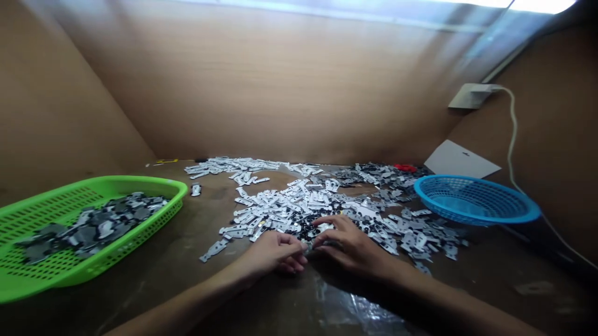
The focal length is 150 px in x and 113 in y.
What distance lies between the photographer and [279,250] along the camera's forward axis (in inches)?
9.12

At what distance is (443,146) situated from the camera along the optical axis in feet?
1.974

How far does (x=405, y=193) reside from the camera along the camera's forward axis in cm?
50.7

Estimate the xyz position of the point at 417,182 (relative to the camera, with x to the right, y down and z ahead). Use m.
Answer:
(0.371, 0.067, 0.474)

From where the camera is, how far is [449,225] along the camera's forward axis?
38.7 cm

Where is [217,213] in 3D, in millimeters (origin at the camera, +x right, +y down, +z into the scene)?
(-222, 161, 385)

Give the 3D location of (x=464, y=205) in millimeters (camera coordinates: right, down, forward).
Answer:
(498, 157, 451)

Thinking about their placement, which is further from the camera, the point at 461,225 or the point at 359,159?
the point at 359,159

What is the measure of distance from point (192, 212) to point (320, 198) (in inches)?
13.86

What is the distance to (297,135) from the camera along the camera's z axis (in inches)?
23.93

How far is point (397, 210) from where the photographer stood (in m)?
0.427

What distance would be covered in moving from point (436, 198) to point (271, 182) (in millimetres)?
558

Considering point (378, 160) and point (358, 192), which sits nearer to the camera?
point (358, 192)

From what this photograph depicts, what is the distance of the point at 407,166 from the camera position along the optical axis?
63.8 cm

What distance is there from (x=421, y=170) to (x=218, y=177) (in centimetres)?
85.2

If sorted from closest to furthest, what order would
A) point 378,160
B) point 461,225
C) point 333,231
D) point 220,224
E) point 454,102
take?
1. point 333,231
2. point 220,224
3. point 461,225
4. point 454,102
5. point 378,160

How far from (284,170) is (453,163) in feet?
2.178

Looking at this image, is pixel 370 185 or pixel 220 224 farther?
pixel 370 185

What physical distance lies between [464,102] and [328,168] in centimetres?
53.0

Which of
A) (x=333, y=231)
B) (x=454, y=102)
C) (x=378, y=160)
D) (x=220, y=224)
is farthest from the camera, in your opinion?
(x=378, y=160)

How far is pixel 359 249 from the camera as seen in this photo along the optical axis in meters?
0.226

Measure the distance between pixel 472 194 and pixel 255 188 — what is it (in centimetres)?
70.2

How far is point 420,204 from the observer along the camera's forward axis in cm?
47.3
